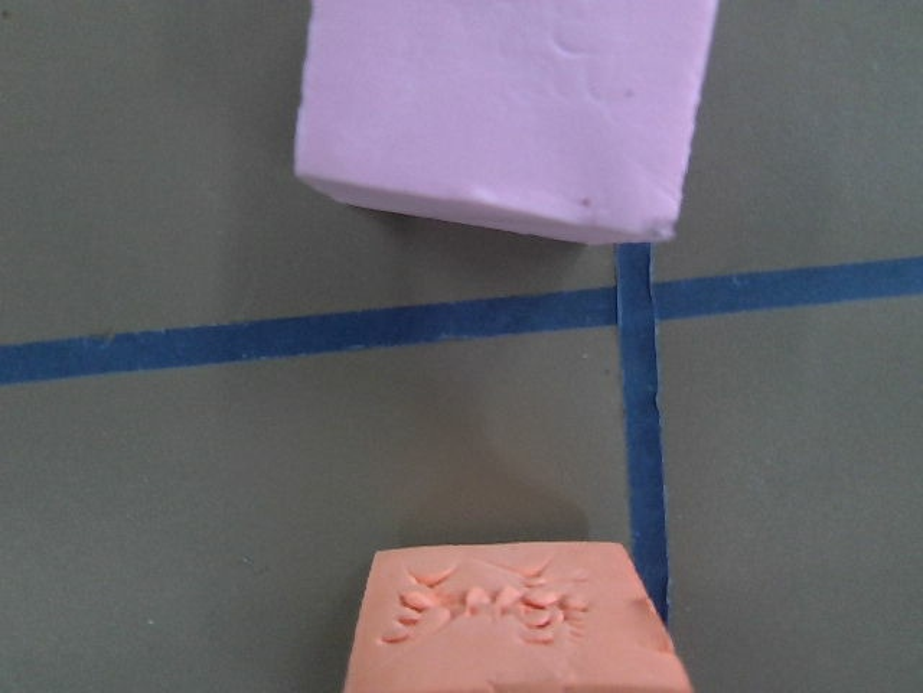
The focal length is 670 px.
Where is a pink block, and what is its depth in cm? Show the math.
Pixel: (524, 116)
Edges: (299, 121), (694, 121)
Size in pixels = 694 − 299 = 395 px
True size ≈ 6.2 cm
Depth = focal length × true size ÷ size in pixels = 670 × 6.2 ÷ 395 = 10.5 cm
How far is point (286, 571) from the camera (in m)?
0.17
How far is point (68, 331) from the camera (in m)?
0.16
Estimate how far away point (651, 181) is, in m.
0.11
